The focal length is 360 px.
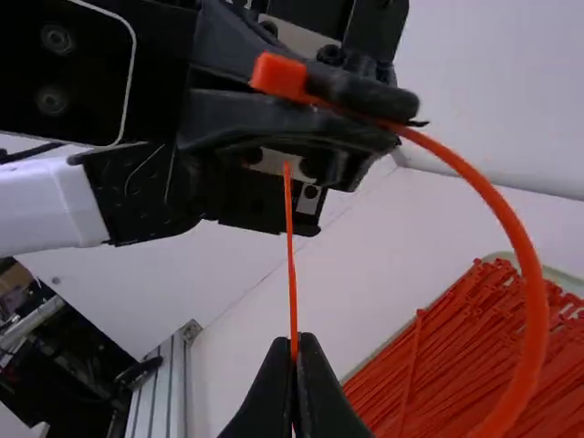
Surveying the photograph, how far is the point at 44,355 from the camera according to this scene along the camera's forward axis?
5.761 feet

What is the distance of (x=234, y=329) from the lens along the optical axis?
75.2 centimetres

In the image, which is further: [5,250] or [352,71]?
[5,250]

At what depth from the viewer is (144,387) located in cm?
71.6

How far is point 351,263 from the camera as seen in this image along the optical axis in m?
0.693

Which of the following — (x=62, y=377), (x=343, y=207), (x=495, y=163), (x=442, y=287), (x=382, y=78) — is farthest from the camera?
(x=62, y=377)

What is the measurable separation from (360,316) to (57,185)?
46.4cm

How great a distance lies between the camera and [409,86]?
69.0 centimetres

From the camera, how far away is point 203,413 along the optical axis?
1.977ft

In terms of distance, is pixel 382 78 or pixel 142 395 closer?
pixel 382 78

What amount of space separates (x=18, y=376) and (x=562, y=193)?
2209mm

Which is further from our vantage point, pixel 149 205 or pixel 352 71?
pixel 149 205

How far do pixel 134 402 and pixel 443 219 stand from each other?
2.234 ft

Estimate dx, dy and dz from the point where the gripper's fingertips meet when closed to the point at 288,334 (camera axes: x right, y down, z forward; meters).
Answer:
(-0.008, 0.162, 0.539)

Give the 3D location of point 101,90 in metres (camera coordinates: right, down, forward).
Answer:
(-0.061, -0.042, 0.113)

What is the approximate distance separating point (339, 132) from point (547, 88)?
526 mm

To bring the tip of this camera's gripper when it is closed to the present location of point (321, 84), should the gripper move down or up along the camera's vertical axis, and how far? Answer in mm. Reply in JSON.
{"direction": "up", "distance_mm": 59}

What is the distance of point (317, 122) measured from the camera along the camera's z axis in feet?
0.205

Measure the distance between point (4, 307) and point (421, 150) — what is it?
238.2 cm

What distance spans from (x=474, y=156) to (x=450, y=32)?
9.12 inches

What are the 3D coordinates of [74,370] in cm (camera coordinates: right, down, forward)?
(-112.0, 75.2, 181.2)

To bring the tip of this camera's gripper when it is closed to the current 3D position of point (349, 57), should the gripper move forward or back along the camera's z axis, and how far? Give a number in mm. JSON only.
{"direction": "forward", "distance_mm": 21}

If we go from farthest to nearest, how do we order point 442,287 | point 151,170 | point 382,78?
point 442,287 > point 151,170 > point 382,78

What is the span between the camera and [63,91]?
4.26 inches

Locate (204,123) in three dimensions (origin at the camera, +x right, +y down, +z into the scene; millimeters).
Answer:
(-26, -29, 104)

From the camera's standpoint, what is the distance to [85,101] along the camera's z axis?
0.367ft

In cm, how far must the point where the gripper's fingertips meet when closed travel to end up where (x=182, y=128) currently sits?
8.1
